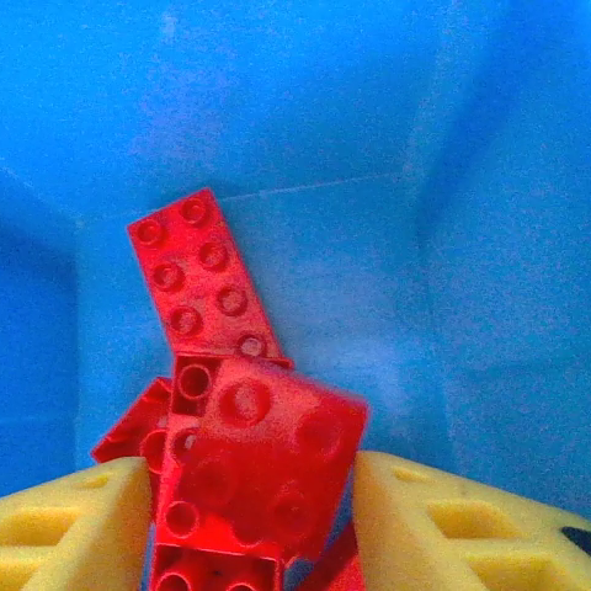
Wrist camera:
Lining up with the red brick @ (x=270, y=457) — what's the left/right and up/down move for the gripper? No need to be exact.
The offset is 3 mm right and 8 mm up.
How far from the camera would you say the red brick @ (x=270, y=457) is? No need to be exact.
The depth is 87 mm.
